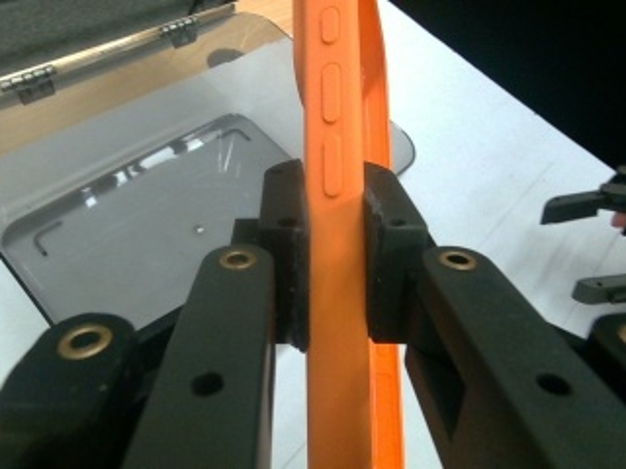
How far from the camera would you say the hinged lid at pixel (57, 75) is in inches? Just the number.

9.4

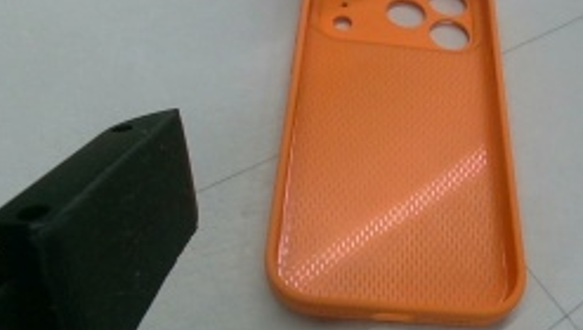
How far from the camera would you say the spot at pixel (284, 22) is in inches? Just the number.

8.2

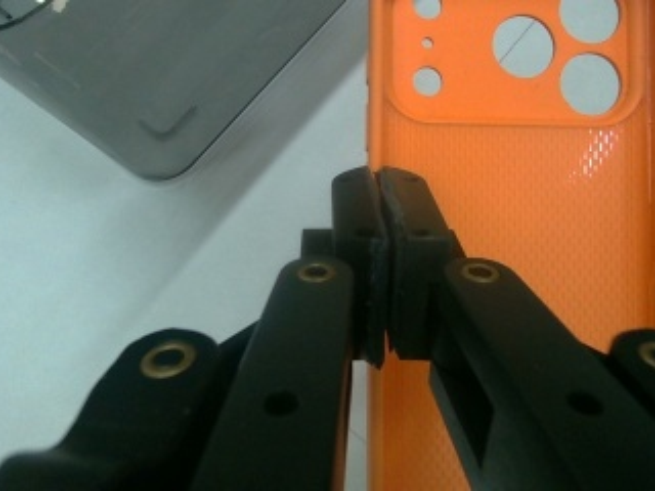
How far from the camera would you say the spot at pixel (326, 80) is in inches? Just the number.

8.1

